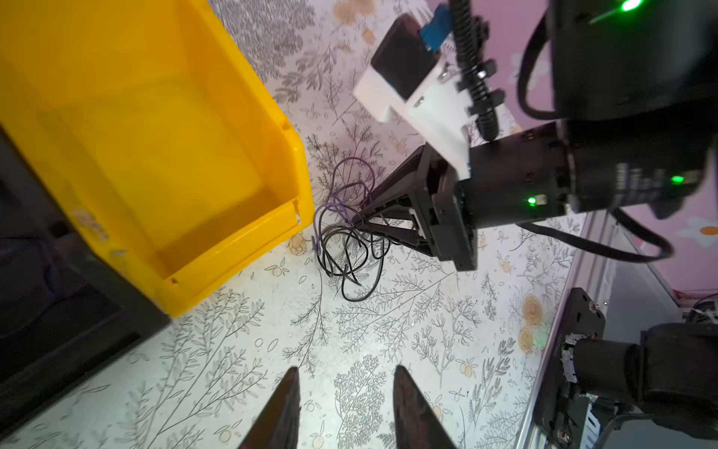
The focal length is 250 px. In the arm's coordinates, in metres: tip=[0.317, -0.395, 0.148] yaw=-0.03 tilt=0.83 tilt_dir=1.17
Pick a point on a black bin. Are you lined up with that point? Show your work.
Black bin: at (58, 330)
Going straight down, the gripper lands at: (293, 341)
Gap right in the picture ≈ -0.149 m
Gap up in the picture ≈ 0.013 m
Picture right, in the arm's axes = (cos(yaw), sin(yaw)) = (cos(-0.03), sin(-0.03)) = (1.000, -0.030)
Picture up, in the arm's axes = (-sin(yaw), cos(yaw)) = (0.030, 1.000)
Move = gap right × picture right + gap up × picture up = -0.149 × (1.000, -0.030) + 0.013 × (0.030, 1.000) = (-0.149, 0.017) m
Target = tip + move = (0.317, -0.395) + (-0.149, 0.017) = (0.168, -0.378) m
Distance to move = √((-0.149)² + 0.017²) = 0.150 m
Lined up (within 0.02 m)? 0.150 ≥ 0.02, so no
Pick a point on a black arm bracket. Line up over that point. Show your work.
Black arm bracket: at (579, 323)
Going straight down, the gripper lands at: (293, 341)
Gap right in the picture ≈ 0.386 m
Gap up in the picture ≈ 0.008 m
Picture right, in the arm's axes = (cos(yaw), sin(yaw)) = (cos(-0.03), sin(-0.03)) = (1.000, -0.030)
Picture up, in the arm's axes = (-sin(yaw), cos(yaw)) = (0.030, 1.000)
Move = gap right × picture right + gap up × picture up = 0.386 × (1.000, -0.030) + 0.008 × (0.030, 1.000) = (0.386, -0.004) m
Target = tip + move = (0.317, -0.395) + (0.386, -0.004) = (0.703, -0.399) m
Distance to move = √(0.386² + (-0.004)²) = 0.386 m
Lined up before the move (within 0.02 m)? 0.386 ≥ 0.02, so no
